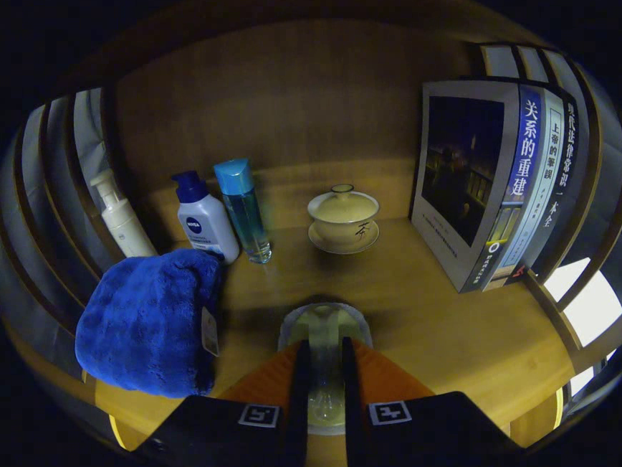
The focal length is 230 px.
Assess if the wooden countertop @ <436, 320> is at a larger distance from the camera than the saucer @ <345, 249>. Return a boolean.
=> False
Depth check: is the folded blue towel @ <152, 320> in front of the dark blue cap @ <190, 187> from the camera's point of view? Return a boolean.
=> True
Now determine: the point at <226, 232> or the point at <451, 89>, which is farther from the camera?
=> The point at <226, 232>.
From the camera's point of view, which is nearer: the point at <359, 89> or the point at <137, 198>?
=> The point at <359, 89> is closest.
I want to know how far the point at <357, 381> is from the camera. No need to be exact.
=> Around 8 centimetres.
